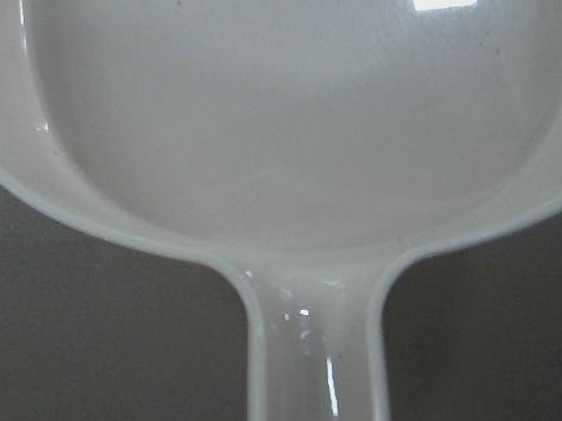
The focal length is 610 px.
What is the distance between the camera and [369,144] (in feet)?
0.742

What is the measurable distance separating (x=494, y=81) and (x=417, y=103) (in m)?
0.031

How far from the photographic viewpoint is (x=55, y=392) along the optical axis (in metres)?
0.276

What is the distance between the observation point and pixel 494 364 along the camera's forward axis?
27.7cm

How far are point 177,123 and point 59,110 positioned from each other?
4.5cm

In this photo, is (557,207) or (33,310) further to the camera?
(33,310)

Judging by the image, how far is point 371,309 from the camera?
16.0 cm

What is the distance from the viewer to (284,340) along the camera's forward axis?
6.18 inches

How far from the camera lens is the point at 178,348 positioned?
0.919ft

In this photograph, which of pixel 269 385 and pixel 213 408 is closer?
pixel 269 385

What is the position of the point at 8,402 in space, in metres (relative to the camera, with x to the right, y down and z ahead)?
(-0.124, 0.088, 0.275)

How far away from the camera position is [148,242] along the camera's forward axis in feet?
0.559

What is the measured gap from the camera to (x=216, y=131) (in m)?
0.228

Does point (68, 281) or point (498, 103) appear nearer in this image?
point (498, 103)

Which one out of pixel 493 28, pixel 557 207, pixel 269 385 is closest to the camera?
pixel 269 385

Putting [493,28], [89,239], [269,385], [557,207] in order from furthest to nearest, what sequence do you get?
[89,239] → [493,28] → [557,207] → [269,385]

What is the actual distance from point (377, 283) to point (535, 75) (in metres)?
0.117

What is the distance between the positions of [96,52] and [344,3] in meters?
0.095

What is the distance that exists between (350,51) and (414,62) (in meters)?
0.024

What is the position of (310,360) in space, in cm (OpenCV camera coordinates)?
(0.8, 3.9, 15.7)

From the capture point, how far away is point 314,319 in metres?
0.162

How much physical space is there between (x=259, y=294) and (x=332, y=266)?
0.075 ft

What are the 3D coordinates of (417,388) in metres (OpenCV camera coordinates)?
(0.061, 0.080, 0.274)
